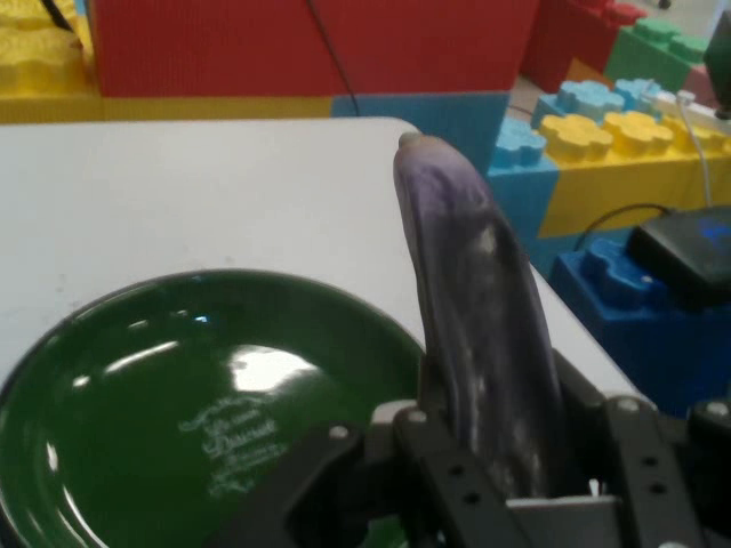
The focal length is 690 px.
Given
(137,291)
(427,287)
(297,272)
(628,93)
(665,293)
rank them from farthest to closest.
(628,93), (665,293), (297,272), (137,291), (427,287)

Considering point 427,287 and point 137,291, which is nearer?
point 427,287

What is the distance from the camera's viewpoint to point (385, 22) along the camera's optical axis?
91.8 cm

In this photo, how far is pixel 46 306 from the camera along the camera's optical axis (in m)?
0.426

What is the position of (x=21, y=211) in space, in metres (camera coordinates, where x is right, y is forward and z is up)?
(-0.247, 0.498, 0.044)

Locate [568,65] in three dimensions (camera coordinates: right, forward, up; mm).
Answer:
(635, 2193, 655)

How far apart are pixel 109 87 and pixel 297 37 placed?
9.52 inches

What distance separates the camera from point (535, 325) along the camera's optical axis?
172 millimetres

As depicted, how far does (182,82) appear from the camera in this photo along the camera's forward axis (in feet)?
2.887

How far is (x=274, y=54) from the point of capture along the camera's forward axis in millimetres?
895

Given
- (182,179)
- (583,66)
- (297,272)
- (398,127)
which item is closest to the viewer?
(297,272)

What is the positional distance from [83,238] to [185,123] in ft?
0.639

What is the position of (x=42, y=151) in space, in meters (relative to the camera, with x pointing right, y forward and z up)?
(-0.262, 0.565, 0.099)

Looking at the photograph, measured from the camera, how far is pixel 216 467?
1.143 ft

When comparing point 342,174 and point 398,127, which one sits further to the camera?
point 398,127

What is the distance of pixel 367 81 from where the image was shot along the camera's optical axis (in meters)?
0.964

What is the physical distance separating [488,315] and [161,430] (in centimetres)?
24.3

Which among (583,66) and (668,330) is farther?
(583,66)

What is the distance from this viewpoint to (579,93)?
55.53 inches

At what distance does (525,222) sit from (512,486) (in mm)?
1149

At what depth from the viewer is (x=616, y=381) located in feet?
1.471

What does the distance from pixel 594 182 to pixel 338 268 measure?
89.3cm

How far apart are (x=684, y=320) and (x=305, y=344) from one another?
69.3 centimetres
